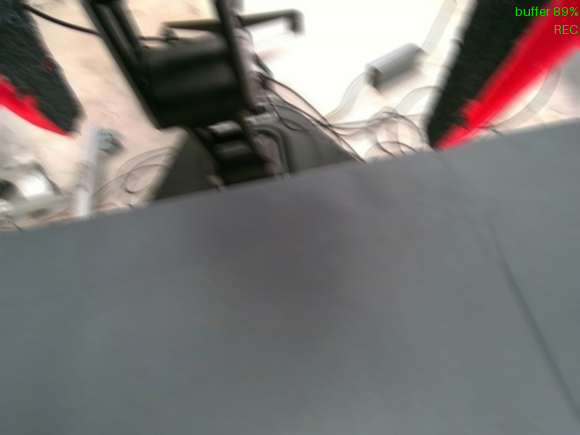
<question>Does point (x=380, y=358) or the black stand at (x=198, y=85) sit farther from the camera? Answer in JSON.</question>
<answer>{"answer": "black stand at (x=198, y=85)"}</answer>
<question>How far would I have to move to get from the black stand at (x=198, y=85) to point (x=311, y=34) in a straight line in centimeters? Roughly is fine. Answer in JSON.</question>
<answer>{"answer_cm": 128}</answer>
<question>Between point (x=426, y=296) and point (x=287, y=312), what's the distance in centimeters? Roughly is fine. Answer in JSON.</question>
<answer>{"answer_cm": 8}</answer>
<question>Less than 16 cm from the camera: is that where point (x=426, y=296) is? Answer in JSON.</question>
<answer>{"answer": false}</answer>
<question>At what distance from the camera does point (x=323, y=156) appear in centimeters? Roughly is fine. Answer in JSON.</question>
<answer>{"answer_cm": 92}</answer>
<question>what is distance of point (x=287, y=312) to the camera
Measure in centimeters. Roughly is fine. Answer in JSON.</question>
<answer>{"answer_cm": 22}</answer>
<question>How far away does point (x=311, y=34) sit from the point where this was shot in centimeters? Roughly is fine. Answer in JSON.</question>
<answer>{"answer_cm": 161}</answer>
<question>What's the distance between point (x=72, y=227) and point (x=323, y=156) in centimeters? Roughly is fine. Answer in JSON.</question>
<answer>{"answer_cm": 72}</answer>
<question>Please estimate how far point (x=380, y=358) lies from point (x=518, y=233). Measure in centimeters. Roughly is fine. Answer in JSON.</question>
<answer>{"answer_cm": 12}</answer>
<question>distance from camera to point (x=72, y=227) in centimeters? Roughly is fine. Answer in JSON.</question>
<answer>{"answer_cm": 27}</answer>
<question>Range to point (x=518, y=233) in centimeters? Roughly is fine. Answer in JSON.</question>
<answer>{"answer_cm": 22}</answer>
